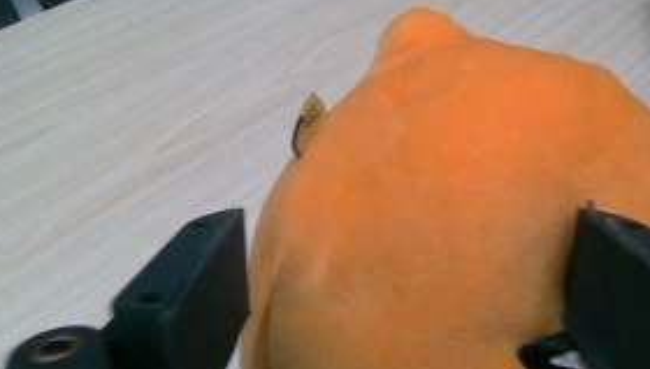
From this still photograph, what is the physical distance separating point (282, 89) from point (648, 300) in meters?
0.231

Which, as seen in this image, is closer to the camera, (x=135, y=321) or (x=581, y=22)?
(x=135, y=321)

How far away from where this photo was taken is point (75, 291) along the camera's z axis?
210 mm

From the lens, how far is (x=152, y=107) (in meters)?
0.279

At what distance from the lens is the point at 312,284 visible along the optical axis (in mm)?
94

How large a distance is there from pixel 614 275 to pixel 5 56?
0.354m

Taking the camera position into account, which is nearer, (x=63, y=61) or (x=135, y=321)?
(x=135, y=321)

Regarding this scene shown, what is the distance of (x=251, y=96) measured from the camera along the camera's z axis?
27.7 cm

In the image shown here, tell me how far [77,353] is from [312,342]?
1.60 inches

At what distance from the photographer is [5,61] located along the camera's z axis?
0.319m

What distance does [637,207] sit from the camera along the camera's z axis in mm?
99

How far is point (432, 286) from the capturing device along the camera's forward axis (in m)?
0.091

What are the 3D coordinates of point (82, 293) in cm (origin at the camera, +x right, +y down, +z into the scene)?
(-9.8, 4.5, 20.9)

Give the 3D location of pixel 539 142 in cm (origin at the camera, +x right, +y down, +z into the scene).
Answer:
(4.3, -0.8, 9.8)

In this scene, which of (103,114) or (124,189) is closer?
(124,189)

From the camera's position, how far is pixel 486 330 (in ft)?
0.296

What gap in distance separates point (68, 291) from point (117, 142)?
8.4 centimetres

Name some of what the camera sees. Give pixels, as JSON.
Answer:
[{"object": "orange plush toy", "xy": [453, 207]}]
